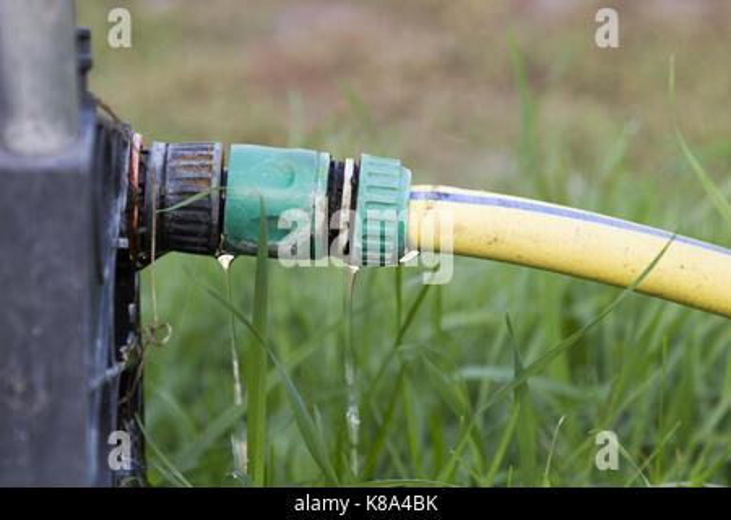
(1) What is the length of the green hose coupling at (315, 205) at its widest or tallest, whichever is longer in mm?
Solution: About 53 mm
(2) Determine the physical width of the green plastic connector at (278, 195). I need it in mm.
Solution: About 34 mm
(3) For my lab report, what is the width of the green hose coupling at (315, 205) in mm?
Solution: About 31 mm
